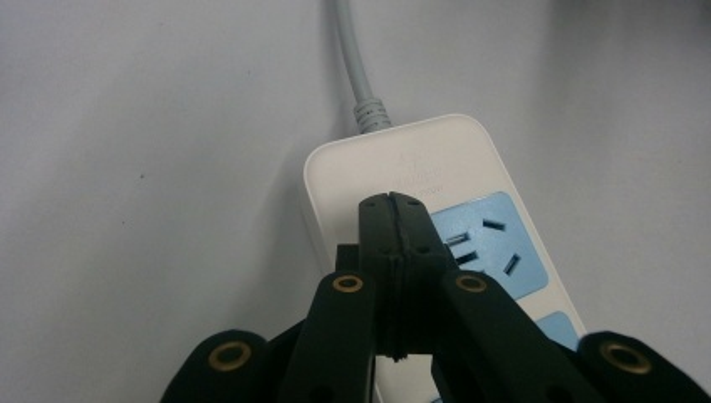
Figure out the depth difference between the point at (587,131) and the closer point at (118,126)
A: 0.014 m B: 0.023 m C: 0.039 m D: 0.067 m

C

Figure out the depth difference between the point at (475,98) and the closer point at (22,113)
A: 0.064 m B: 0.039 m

B

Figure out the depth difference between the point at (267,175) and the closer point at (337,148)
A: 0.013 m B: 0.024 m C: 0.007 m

B

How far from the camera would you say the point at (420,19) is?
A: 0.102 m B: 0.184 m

B

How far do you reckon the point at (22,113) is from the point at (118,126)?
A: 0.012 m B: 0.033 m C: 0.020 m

B

